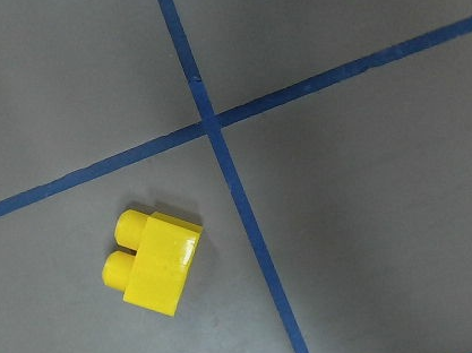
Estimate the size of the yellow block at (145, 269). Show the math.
Actual size ~ 6.6 cm
Edge pixels: (134, 305), (163, 214)
Size in pixels = sqrt((163 - 134)**2 + (305 - 214)**2) = 96 px
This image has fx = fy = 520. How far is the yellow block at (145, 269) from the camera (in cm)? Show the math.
Distance = focal length * actual size / size in pixels = 520 * 6.6 / 96 = 35.8 cm
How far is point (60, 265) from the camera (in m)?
0.40
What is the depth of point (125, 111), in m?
0.38
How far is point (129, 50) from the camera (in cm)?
37.1
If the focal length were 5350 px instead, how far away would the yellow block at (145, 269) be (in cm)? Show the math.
Distance = focal length * actual size / size in pixels = 5350 * 6.6 / 96 = 367.8 cm
